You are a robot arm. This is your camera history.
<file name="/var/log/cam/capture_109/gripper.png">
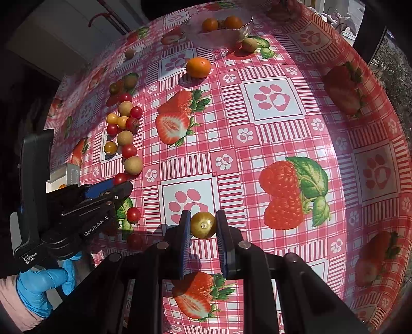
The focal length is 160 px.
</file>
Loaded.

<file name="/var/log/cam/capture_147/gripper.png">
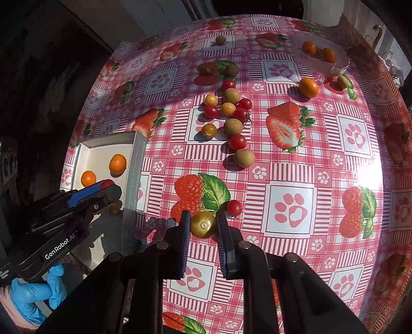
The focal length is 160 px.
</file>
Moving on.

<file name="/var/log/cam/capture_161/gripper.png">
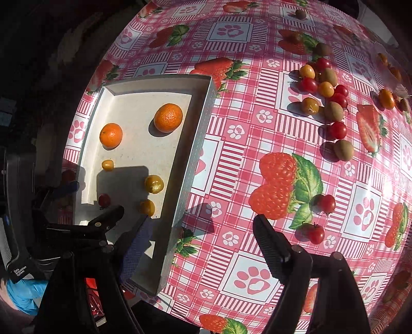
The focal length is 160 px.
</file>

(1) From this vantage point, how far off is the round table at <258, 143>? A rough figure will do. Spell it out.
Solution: seventeen centimetres
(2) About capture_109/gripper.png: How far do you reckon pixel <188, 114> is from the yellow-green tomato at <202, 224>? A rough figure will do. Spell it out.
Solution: fifteen centimetres
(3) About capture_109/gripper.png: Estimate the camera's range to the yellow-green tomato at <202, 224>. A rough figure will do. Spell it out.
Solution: eleven centimetres
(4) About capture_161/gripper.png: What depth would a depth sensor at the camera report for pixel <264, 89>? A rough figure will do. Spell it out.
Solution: seventeen centimetres
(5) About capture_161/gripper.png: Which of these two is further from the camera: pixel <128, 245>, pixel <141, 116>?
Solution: pixel <141, 116>
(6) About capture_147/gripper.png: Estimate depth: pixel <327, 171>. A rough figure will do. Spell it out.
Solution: eighteen centimetres
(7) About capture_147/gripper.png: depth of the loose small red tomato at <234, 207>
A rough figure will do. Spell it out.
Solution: nineteen centimetres
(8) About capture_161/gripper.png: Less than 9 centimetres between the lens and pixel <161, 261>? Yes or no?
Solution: no
